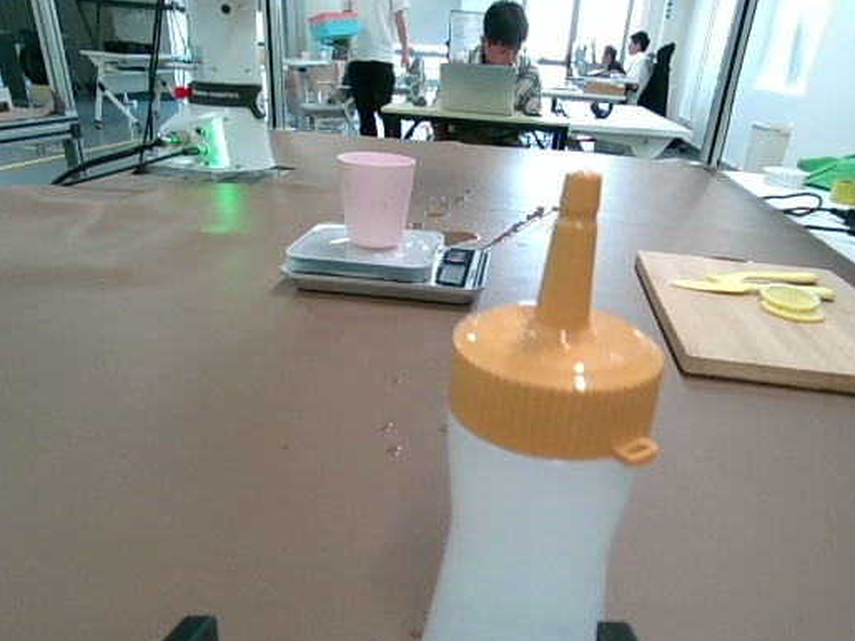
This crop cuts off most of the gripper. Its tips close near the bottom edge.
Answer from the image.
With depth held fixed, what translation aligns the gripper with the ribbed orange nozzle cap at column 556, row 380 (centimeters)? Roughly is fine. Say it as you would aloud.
Right: three centimetres and up: seven centimetres.

